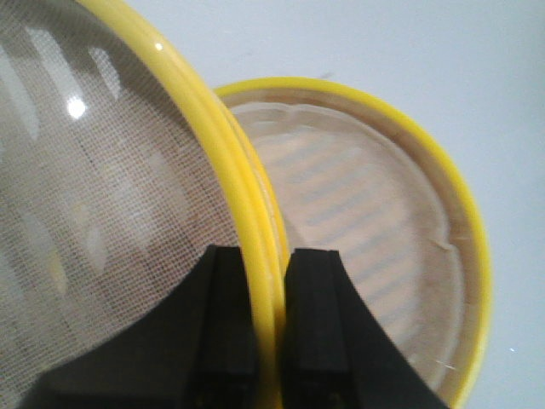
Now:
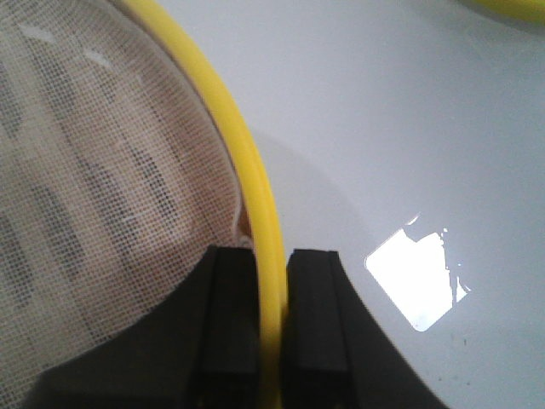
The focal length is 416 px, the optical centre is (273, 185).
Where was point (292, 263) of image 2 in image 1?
on the gripper
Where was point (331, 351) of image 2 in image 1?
on the gripper
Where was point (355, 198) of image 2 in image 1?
[520, 268]
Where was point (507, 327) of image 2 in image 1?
out of view
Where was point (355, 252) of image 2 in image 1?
[514, 310]
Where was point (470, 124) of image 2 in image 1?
out of view
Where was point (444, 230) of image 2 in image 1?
out of view
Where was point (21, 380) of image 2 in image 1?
hidden
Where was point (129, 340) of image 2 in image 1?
on the gripper
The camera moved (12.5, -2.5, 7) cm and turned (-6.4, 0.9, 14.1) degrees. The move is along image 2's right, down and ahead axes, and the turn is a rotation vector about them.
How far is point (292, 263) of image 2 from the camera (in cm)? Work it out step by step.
In image 1: it moves with the camera, so can't triangulate
Depth ~ 10.4 cm
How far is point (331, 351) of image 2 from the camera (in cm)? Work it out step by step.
In image 1: it moves with the camera, so can't triangulate
Depth ~ 7.7 cm
